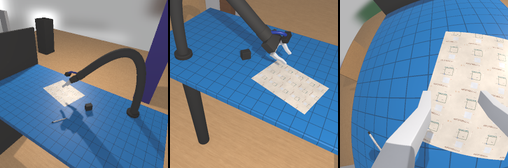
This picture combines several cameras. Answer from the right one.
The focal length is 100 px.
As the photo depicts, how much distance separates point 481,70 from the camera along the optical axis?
17.8 cm

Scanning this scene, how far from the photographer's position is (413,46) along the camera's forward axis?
277 millimetres

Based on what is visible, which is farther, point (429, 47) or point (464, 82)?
point (429, 47)

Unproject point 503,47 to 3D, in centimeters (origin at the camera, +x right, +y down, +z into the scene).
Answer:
(20.0, -9.5, 16.9)

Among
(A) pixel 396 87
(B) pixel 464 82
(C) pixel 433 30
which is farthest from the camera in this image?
(C) pixel 433 30

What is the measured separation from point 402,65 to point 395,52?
7.6 centimetres

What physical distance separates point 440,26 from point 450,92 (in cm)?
21.7

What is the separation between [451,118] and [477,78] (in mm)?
99

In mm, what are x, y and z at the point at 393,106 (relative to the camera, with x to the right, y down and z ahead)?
(-82, 59, 235)

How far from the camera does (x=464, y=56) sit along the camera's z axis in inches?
8.01

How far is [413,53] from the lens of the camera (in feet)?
0.877

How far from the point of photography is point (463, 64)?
0.653ft

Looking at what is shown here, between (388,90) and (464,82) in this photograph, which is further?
(388,90)

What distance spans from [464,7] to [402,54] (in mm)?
304

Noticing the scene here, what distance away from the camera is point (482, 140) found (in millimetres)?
135

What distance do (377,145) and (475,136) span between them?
0.254 m

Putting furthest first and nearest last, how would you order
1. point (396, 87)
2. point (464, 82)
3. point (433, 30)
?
point (433, 30), point (396, 87), point (464, 82)

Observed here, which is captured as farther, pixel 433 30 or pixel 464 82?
pixel 433 30

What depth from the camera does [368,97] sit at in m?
0.289

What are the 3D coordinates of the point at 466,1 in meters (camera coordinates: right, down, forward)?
(0.178, -0.362, 0.274)

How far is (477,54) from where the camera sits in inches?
7.59

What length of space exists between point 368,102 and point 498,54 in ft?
1.334

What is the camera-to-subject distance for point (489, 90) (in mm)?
160
